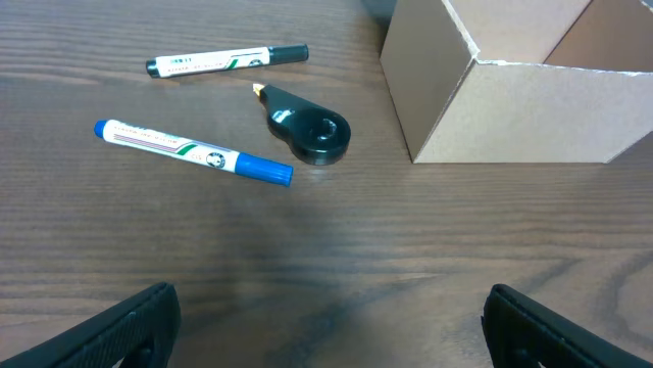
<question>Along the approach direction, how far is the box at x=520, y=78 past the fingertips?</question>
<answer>Roughly 0.134 meters ahead of the tips.</answer>
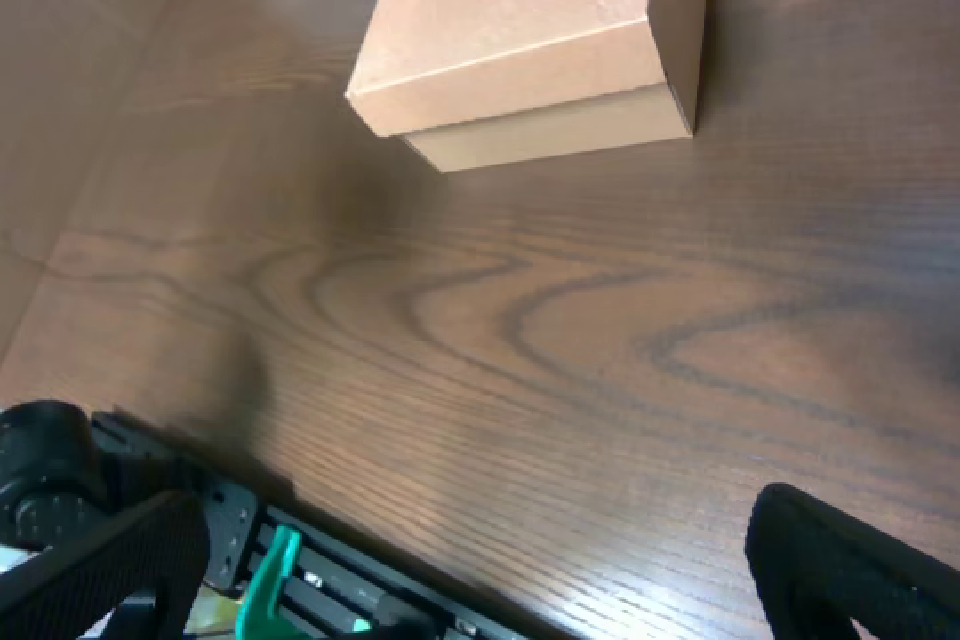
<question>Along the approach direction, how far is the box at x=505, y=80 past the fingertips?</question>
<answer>Roughly 0.278 meters ahead of the tips.</answer>
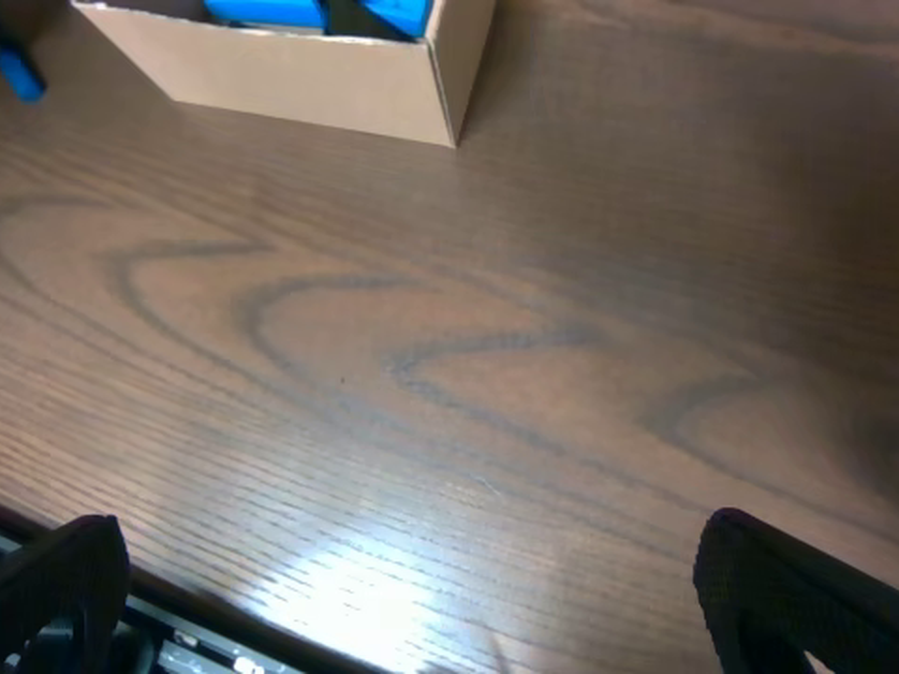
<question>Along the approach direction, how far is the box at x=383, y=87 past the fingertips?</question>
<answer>Roughly 0.253 meters ahead of the tips.</answer>
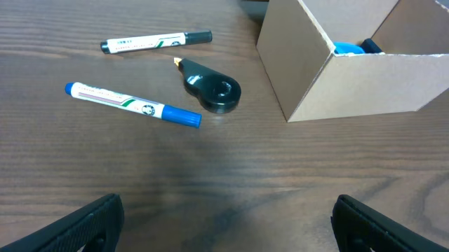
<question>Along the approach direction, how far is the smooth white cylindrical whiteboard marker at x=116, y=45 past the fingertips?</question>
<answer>Roughly 0.213 meters ahead of the tips.</answer>
